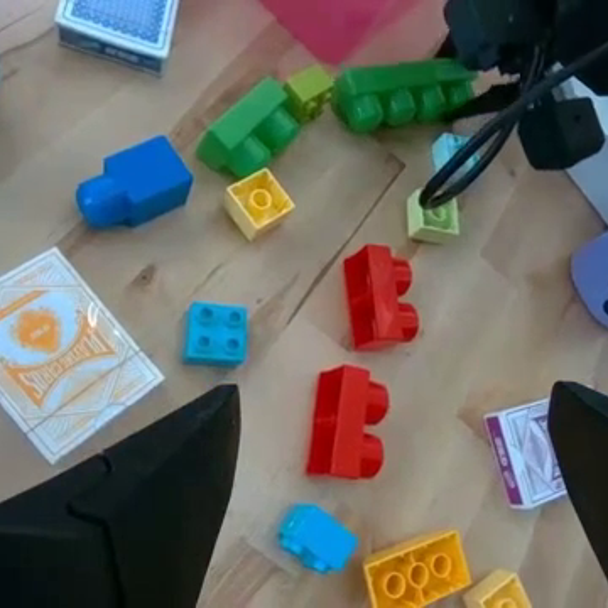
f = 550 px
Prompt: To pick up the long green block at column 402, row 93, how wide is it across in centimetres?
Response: About 4.3 cm across.

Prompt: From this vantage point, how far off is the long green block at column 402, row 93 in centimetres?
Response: About 40.9 cm.

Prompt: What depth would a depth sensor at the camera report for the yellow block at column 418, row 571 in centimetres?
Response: About 31.7 cm.

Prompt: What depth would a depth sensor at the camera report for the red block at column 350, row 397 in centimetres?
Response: 31.5 cm, roughly.

